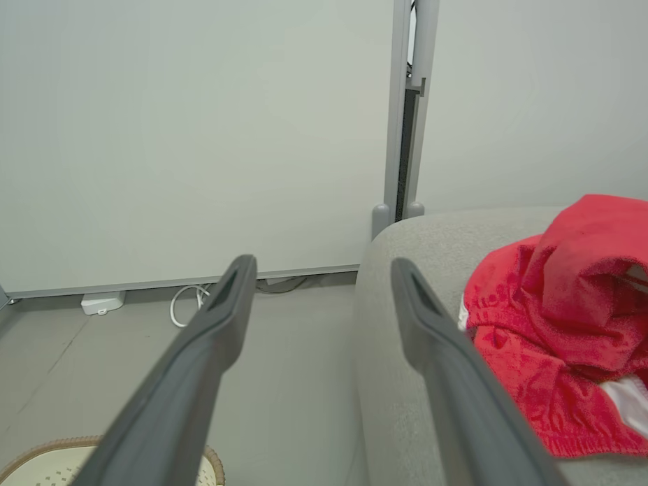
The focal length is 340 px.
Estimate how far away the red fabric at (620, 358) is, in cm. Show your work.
Actual size ≈ 15.8 cm
Endpoints: (620, 198), (620, 452)
Apparent size = 452 − 198 = 254 px
Distance from the camera = focal length × actual size ÷ apparent size = 340 × 15.8 ÷ 254 = 21.1 cm
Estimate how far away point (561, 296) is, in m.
0.215
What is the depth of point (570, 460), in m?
0.197
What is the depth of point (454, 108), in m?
0.660
